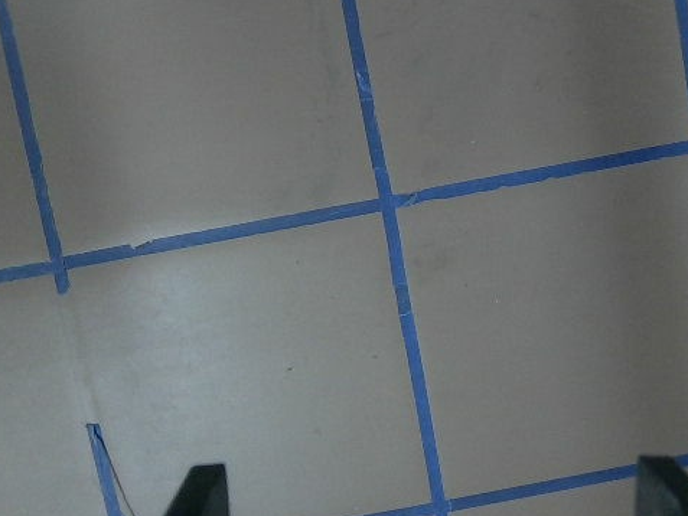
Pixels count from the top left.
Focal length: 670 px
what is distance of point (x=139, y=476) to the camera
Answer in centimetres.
Close to 53 cm.
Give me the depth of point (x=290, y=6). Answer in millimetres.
Around 477 mm.
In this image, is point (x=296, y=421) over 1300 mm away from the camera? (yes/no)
No.
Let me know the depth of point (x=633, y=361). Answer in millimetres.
About 507 mm from the camera.
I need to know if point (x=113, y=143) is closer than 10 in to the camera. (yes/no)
No.
